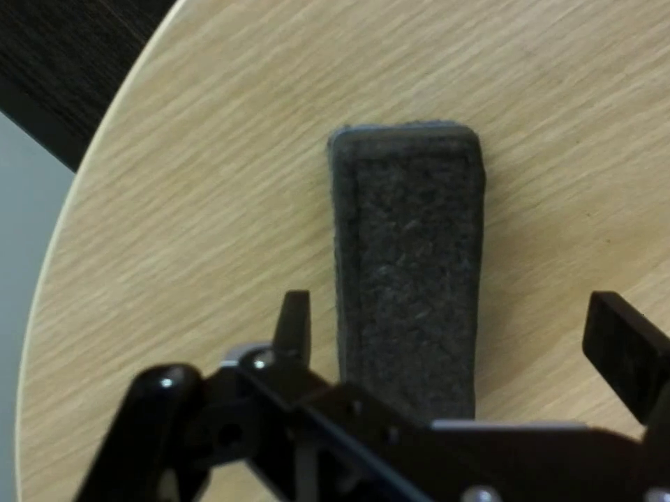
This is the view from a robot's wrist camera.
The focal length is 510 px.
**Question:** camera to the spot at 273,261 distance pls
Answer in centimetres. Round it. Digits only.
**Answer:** 19

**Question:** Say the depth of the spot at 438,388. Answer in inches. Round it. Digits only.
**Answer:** 7

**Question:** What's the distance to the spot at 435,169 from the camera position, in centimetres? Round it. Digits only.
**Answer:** 16

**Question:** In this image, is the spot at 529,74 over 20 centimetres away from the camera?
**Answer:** nope

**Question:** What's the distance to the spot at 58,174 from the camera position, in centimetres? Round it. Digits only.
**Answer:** 80

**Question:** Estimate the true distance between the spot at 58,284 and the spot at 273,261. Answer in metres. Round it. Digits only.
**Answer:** 0.08

